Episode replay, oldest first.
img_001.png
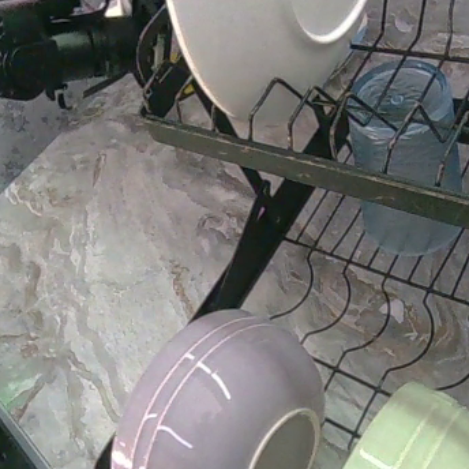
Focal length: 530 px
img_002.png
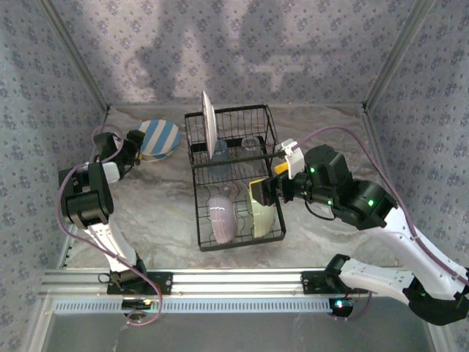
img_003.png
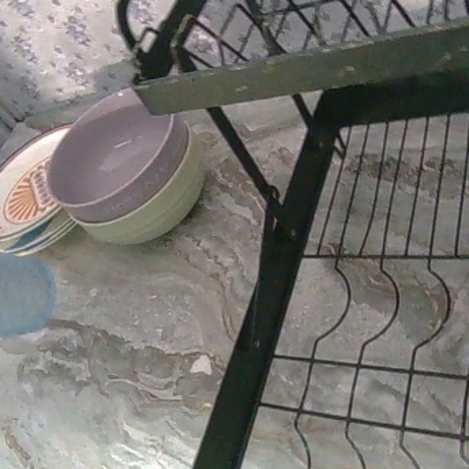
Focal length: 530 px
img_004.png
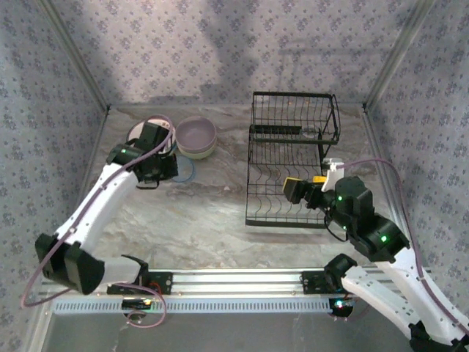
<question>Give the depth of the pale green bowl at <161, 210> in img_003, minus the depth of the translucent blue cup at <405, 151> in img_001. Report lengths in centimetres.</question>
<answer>17.0 centimeters</answer>
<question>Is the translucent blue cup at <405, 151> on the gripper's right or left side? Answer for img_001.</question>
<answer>right</answer>
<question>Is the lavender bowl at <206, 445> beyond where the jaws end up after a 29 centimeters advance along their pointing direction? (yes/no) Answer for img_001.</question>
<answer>no</answer>
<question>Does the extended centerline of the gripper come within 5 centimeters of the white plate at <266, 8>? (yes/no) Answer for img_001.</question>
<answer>no</answer>
